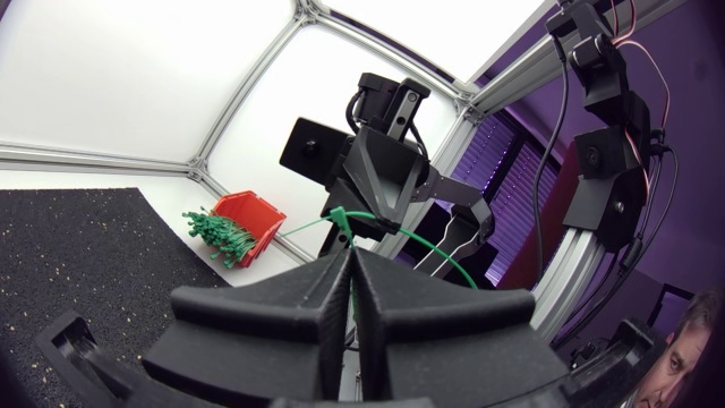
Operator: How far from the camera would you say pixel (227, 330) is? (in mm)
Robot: Approximately 37 mm.
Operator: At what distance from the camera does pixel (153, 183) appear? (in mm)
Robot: Approximately 582 mm.
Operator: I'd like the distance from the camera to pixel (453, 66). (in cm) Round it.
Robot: Approximately 70 cm.
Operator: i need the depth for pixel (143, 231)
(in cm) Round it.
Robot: Approximately 38 cm.
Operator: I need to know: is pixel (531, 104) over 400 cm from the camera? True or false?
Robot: False.
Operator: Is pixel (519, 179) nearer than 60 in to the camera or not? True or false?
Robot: False.
